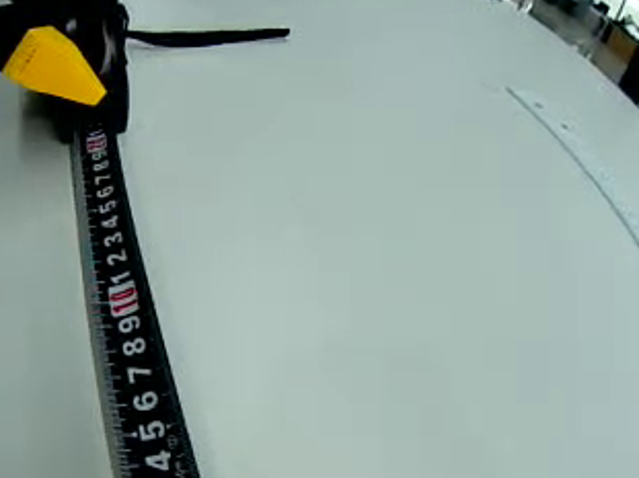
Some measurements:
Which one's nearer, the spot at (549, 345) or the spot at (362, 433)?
spot at (362, 433)
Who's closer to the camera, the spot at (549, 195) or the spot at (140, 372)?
spot at (140, 372)
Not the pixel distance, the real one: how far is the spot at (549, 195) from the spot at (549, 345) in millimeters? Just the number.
134
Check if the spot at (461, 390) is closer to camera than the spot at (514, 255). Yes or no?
yes
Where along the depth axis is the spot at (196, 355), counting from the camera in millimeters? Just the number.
143
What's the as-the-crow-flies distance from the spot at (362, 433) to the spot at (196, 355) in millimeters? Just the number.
65
